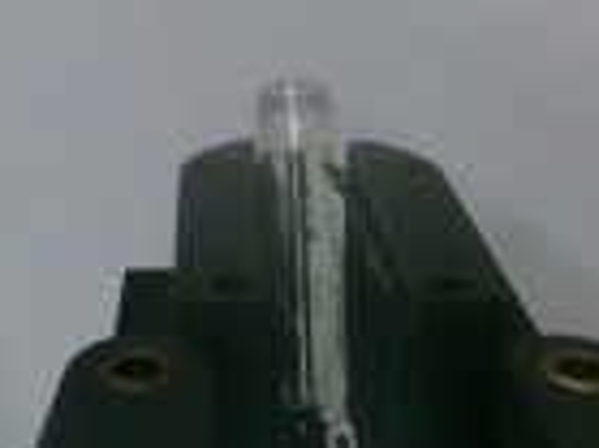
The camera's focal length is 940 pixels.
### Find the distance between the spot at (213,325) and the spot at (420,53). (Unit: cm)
11.5 cm

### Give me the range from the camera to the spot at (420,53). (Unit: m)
0.182 m

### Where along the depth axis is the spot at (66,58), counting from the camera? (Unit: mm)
192 mm

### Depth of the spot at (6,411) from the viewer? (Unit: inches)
5.8 in

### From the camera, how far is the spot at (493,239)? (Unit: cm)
15.6 cm

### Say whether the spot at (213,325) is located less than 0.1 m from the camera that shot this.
yes

